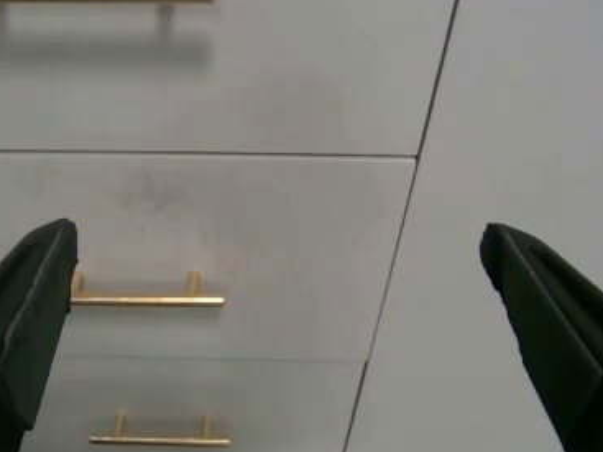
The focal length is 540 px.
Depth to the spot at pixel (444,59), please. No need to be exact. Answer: 359 millimetres
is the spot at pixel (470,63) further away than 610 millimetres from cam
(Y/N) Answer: N
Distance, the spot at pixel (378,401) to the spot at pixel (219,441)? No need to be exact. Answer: 186 millimetres
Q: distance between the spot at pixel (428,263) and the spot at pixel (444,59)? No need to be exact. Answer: 188 millimetres
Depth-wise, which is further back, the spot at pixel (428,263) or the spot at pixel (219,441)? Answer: The spot at pixel (219,441)
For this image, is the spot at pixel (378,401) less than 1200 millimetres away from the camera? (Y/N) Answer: Y
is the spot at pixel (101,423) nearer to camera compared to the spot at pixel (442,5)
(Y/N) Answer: N
